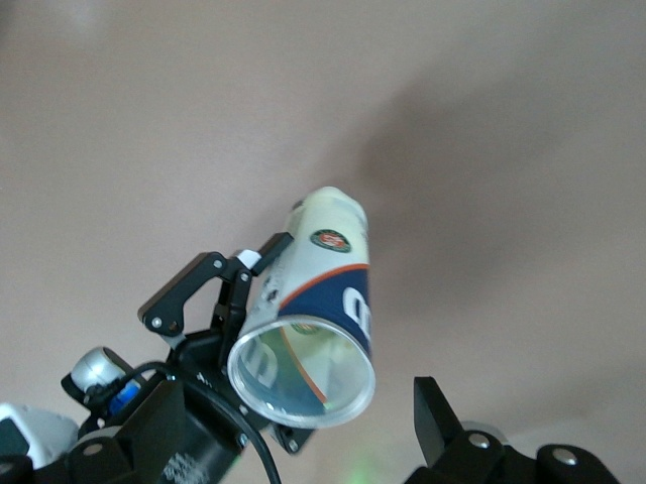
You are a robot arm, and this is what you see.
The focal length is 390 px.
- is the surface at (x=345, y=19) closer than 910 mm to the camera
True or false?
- true
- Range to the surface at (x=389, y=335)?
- 537 mm
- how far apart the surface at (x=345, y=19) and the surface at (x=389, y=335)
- 385 mm
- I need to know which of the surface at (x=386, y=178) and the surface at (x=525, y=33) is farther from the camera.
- the surface at (x=386, y=178)
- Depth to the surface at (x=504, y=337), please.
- 501 mm
